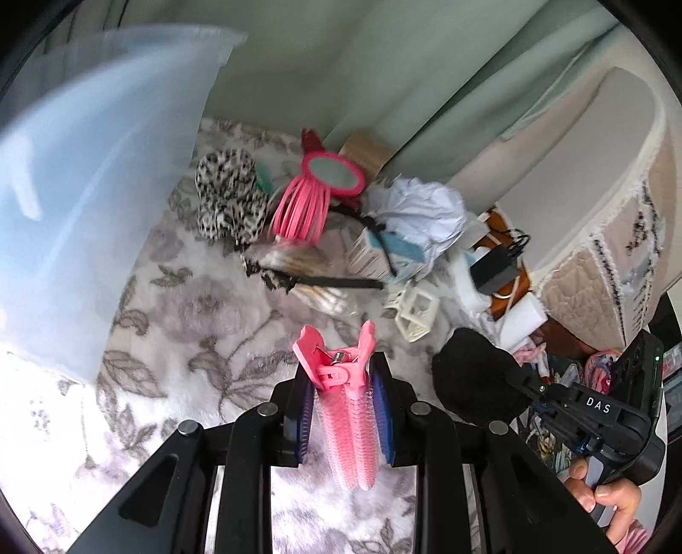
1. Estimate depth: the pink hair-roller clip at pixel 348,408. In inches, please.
about 4.3in
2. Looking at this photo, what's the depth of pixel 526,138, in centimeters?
about 31.9cm
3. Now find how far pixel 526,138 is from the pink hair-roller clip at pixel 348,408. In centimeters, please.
about 51.1cm
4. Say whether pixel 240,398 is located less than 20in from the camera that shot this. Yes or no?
yes
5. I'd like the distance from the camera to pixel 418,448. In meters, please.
about 0.066m
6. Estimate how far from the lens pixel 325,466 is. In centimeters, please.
about 16.1cm
